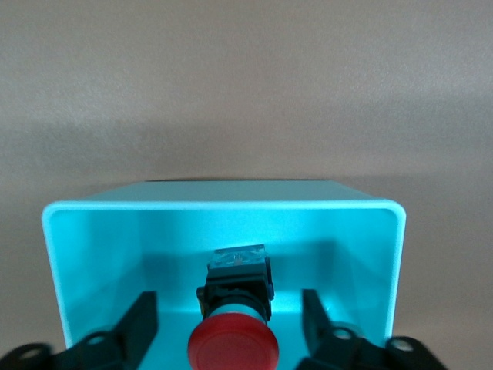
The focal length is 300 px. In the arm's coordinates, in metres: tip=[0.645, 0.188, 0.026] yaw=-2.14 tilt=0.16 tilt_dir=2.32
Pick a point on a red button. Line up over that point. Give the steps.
Red button: pixel (233, 344)
Where the gripper would land: (230, 301)
Gap right in the image ≈ 0.006 m
Gap up in the image ≈ 0.011 m, after correcting for the viewing angle (in raw pixels, the point is below the landing spot)
Image right, in the arm's axes = (cos(yaw), sin(yaw)) = (cos(-2.14), sin(-2.14)) = (-0.539, -0.842)
Image up, in the arm's axes = (-sin(yaw), cos(yaw)) = (0.842, -0.539)
Move = gap right · image right + gap up · image up = 0.006 · (-0.539, -0.842) + 0.011 · (0.842, -0.539) = (0.006, -0.011) m
Goal = tip + move = (0.645, 0.188) + (0.006, -0.011) = (0.651, 0.177) m
Length of the move = √(0.006² + (-0.011)²) = 0.013 m
Lined up to begin with (within 0.02 m)? 0.013 < 0.02, so yes
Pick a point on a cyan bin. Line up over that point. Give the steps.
Cyan bin: pixel (223, 206)
Where the gripper would land: (230, 301)
Gap right in the image ≈ 0.003 m
Gap up in the image ≈ 0.065 m
Image right, in the arm's axes = (cos(yaw), sin(yaw)) = (cos(-2.14), sin(-2.14)) = (-0.539, -0.842)
Image up, in the arm's axes = (-sin(yaw), cos(yaw)) = (0.842, -0.539)
Move = gap right · image right + gap up · image up = 0.003 · (-0.539, -0.842) + 0.065 · (0.842, -0.539) = (0.053, -0.038) m
Goal = tip + move = (0.645, 0.188) + (0.053, -0.038) = (0.698, 0.150) m
Length of the move = √(0.053² + (-0.038)²) = 0.065 m
Lined up to begin with (within 0.02 m)? 0.065 ≥ 0.02, so no
